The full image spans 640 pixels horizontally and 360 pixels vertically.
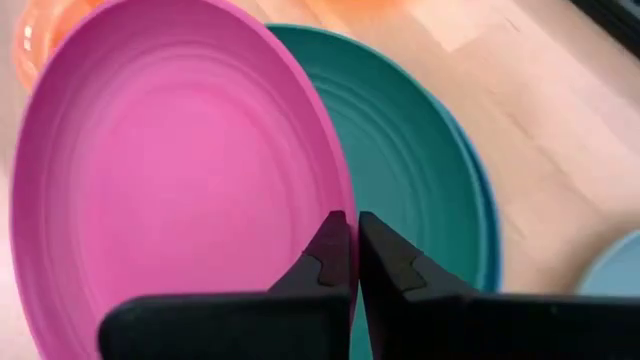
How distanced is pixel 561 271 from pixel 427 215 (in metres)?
0.091

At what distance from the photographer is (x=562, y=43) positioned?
237 millimetres

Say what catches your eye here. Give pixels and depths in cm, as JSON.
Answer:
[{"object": "pink plate", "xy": [180, 171], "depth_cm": 16.3}, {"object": "dark green plate", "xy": [420, 159], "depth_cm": 19.9}]

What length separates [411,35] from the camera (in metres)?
0.249

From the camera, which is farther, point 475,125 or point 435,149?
point 475,125

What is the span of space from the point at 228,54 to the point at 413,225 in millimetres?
139

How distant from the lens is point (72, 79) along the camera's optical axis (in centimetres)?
17.2

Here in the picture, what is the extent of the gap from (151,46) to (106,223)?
10.0 centimetres

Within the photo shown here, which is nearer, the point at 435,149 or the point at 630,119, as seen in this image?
the point at 435,149

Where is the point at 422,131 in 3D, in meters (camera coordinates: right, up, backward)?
(0.063, 0.029, -0.198)

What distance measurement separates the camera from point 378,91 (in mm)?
211

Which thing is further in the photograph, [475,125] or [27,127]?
[475,125]

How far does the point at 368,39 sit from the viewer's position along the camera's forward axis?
0.251 metres

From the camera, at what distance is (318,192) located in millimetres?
132

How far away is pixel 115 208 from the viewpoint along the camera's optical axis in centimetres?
17.8

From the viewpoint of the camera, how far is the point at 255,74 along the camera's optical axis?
0.467 feet

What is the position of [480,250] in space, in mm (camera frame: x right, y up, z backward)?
(91, -40, -181)

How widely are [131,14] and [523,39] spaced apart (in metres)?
0.260
